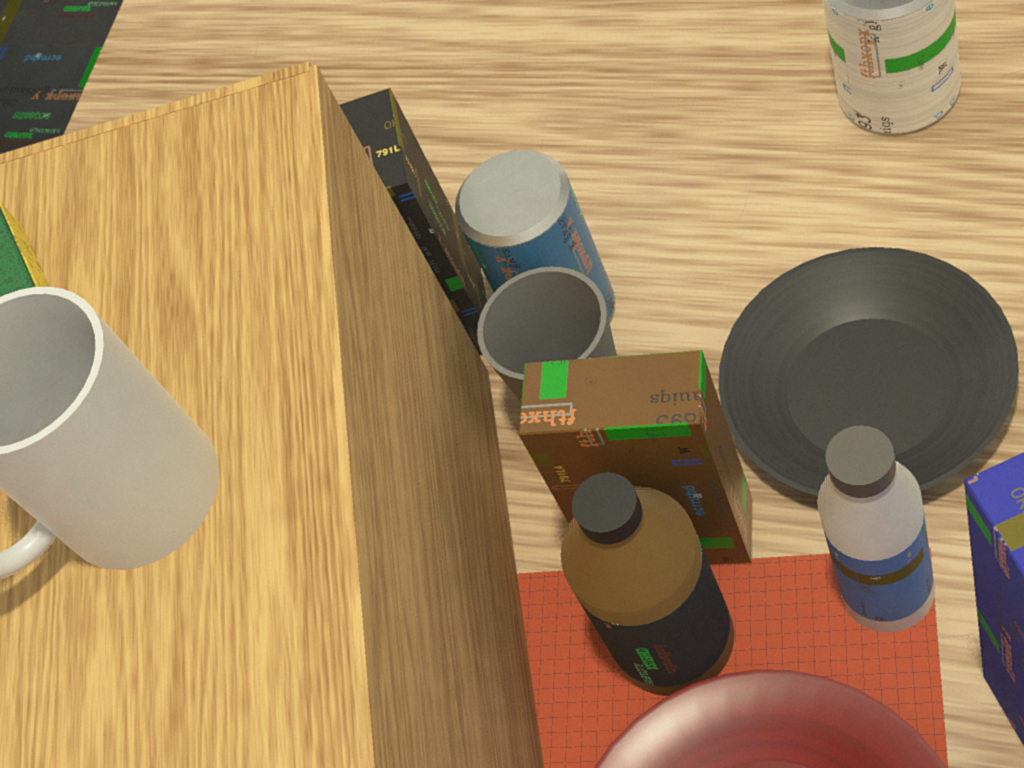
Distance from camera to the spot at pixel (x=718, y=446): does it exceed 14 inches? Yes
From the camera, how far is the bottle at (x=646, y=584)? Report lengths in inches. 29.9
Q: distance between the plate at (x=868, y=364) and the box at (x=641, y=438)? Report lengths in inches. 8.3
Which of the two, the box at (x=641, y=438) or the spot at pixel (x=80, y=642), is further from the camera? box at (x=641, y=438)
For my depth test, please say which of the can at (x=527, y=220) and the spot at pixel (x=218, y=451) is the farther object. can at (x=527, y=220)
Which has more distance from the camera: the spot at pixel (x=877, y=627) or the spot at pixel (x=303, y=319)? spot at pixel (x=877, y=627)
